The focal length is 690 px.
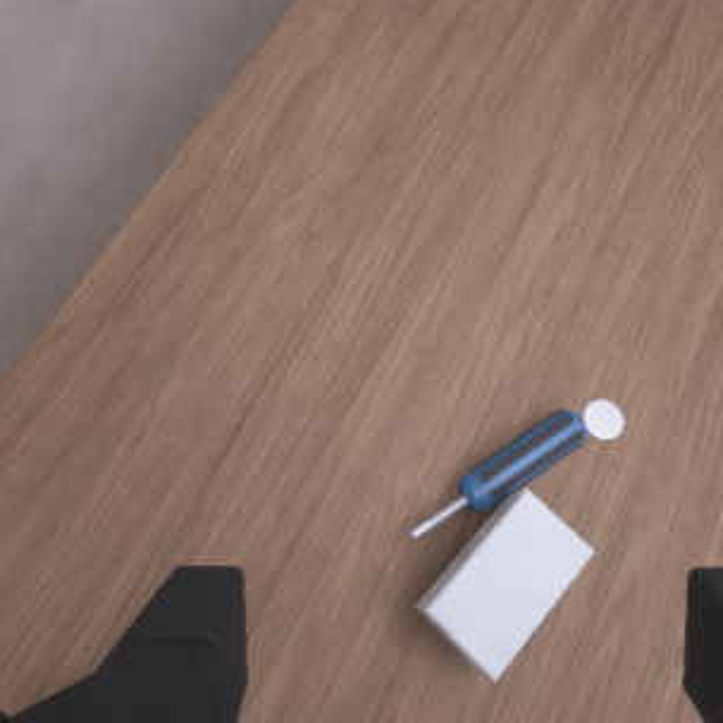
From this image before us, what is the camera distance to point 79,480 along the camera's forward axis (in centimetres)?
36.0

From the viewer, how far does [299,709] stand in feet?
1.100

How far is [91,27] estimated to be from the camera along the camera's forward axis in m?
0.652

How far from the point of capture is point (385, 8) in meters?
0.455

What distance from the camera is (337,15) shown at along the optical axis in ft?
1.481

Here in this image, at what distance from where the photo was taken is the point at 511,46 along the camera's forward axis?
448 millimetres

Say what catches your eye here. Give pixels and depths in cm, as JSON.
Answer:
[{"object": "block", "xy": [504, 583], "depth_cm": 31.1}, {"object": "coin", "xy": [602, 421], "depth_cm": 37.5}, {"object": "screwdriver", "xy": [511, 466], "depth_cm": 34.9}]

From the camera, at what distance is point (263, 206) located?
0.408 meters
